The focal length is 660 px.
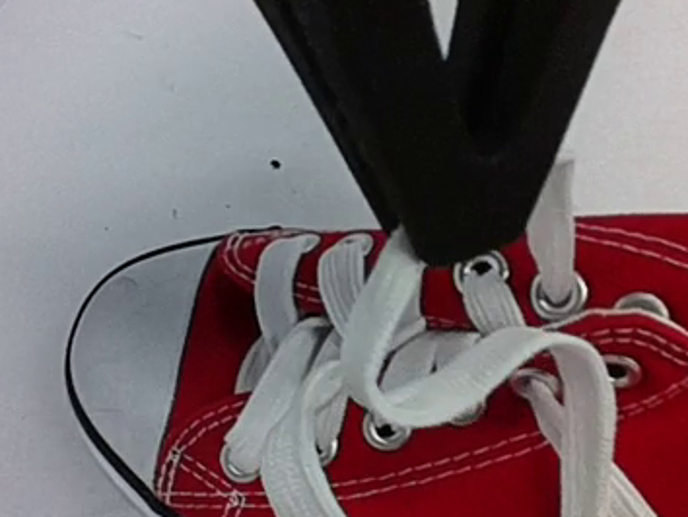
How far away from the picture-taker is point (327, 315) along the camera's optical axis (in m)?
0.135

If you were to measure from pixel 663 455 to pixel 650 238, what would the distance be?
0.039 meters

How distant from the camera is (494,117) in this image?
7.1 centimetres

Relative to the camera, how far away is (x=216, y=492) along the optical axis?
0.452 ft

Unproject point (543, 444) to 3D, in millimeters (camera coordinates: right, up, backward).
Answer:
(38, -35, -118)

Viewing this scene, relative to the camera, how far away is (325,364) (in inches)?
5.04

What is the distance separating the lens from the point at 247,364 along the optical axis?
0.480 ft

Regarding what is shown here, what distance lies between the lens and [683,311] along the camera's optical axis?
9.9cm

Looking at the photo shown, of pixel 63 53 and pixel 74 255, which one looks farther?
pixel 63 53

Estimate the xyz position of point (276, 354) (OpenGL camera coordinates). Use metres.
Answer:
(-0.014, -0.020, -0.135)

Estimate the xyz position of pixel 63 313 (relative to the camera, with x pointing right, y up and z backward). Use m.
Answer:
(-0.110, -0.022, -0.243)

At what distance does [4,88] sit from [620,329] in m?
0.410

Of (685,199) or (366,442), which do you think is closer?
(366,442)

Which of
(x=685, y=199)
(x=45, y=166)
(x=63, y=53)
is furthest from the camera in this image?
(x=63, y=53)

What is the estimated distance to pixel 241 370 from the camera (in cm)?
14.6

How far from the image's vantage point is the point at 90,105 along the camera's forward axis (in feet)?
1.049

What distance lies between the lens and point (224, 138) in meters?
0.258

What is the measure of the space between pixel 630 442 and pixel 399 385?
0.044m

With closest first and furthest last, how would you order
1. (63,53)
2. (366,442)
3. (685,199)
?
1. (366,442)
2. (685,199)
3. (63,53)

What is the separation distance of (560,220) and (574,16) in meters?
0.040

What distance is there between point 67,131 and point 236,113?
111 mm

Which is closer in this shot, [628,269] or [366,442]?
[628,269]

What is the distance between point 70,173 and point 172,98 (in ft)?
0.198
